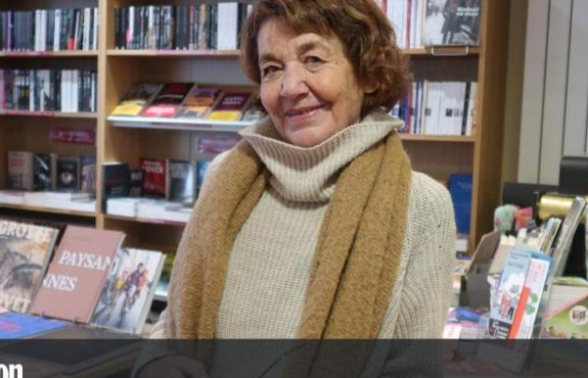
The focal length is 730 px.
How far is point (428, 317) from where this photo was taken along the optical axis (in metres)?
1.19

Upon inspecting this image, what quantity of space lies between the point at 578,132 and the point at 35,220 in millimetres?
3212

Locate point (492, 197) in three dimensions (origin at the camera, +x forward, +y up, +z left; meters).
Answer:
(3.55, -0.04, -0.96)

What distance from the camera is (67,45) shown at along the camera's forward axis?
4.19 meters

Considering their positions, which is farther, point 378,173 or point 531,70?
point 531,70

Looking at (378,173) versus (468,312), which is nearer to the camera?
(378,173)

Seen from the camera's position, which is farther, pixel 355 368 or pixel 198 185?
pixel 198 185

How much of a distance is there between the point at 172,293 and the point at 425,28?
7.49 ft

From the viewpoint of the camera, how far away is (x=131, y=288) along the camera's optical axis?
227cm

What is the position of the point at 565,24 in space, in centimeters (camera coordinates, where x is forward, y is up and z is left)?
(347, 78, -129)

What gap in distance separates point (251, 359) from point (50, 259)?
56.8 inches

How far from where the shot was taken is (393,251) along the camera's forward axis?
1182mm

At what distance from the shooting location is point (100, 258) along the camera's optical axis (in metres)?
2.32

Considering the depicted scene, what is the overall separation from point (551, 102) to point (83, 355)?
2531 millimetres

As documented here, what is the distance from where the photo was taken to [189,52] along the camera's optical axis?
3.78 metres

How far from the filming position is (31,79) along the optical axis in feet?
14.3

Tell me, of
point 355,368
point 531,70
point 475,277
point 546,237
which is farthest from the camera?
point 531,70

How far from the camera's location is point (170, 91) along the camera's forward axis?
4093mm

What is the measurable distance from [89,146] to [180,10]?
119cm

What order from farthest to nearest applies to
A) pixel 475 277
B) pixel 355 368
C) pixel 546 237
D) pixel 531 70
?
pixel 531 70
pixel 475 277
pixel 546 237
pixel 355 368

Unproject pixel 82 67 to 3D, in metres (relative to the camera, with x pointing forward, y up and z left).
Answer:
(4.53, 0.76, 1.31)

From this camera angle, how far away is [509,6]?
11.8 feet

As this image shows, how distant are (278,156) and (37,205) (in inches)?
130
